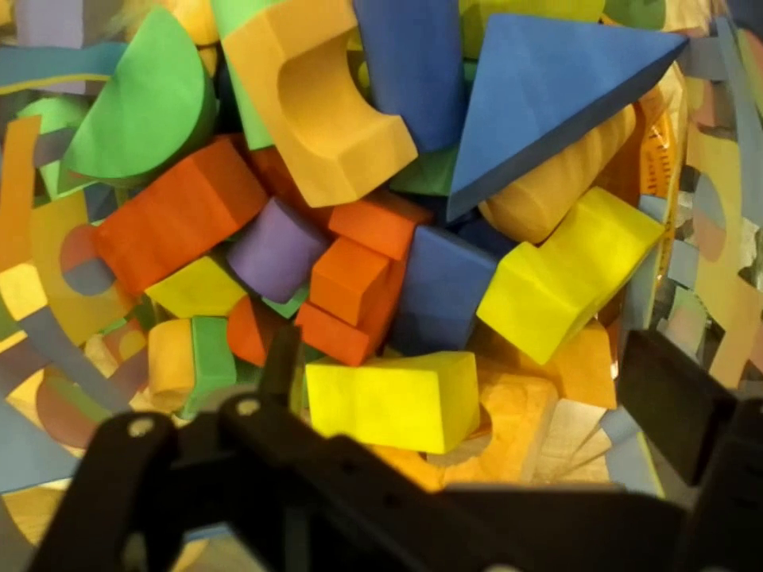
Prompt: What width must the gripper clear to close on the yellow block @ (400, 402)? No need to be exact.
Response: 4 cm

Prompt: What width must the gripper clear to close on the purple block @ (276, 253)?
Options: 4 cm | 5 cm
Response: 4 cm

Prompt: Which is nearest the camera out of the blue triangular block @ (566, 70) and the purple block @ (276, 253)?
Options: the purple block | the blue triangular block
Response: the blue triangular block

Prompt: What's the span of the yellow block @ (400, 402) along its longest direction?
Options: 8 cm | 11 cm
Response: 8 cm

